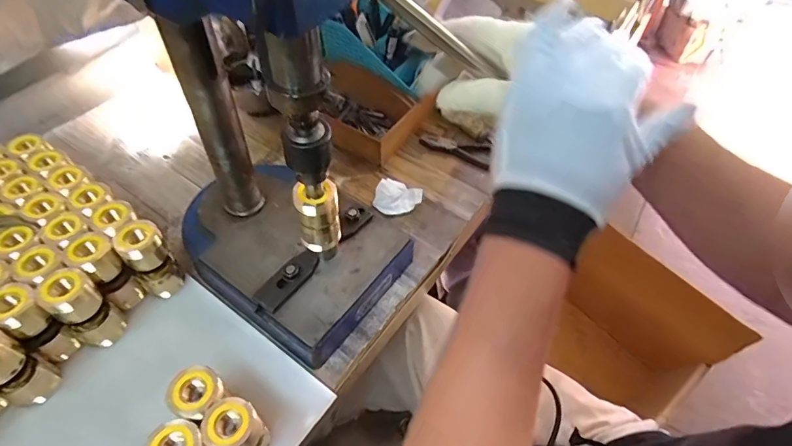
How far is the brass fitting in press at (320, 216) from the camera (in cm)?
44.6
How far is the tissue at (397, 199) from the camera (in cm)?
58.3
